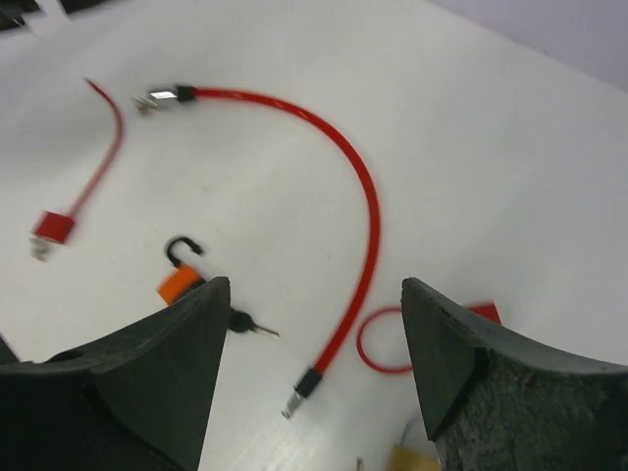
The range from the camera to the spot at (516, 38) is 51.8 centimeters.
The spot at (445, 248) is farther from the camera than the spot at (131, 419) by 33.8 centimeters.
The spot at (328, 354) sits 36.7 centimeters from the camera.
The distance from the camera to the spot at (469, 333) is 9.0 centimeters.
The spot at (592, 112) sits 46.4 centimeters from the camera.
